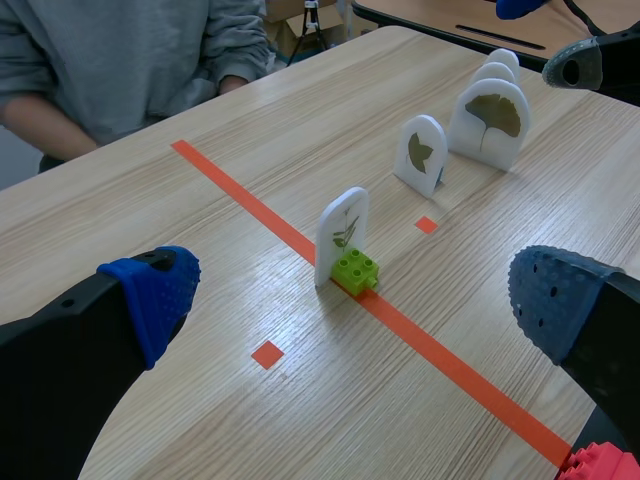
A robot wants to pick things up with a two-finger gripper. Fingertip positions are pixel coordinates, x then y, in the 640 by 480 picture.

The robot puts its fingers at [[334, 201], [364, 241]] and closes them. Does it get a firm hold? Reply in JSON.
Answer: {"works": true}

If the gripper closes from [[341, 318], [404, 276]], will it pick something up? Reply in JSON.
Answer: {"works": false, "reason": "misses"}

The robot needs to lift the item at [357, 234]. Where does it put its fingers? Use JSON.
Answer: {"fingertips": [[312, 248], [379, 206]]}

